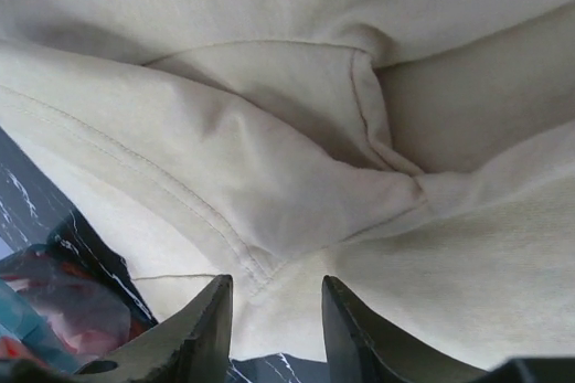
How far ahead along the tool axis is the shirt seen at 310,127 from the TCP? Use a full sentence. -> To be level with the shirt seen at 310,127, the gripper must still advance 3 centimeters.
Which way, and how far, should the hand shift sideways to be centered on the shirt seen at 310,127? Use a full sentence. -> Centering the tool tip on the shirt seen at 310,127 calls for a sideways translation of 1 centimeter to the right.
